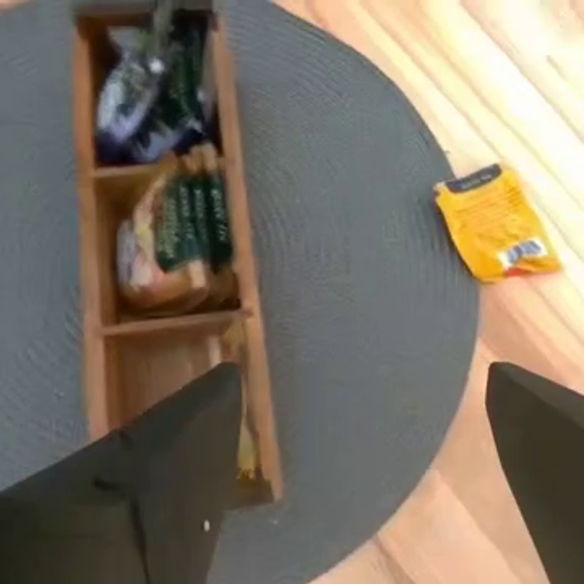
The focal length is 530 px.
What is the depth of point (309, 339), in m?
0.293
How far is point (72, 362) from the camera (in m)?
0.277
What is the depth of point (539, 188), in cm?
33.3
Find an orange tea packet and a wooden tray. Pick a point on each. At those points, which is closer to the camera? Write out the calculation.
Orange tea packet: pixel (492, 219), depth: about 31.1 cm
Wooden tray: pixel (146, 354), depth: about 27.1 cm
Comparison: 27.1 < 31.1
Answer: wooden tray
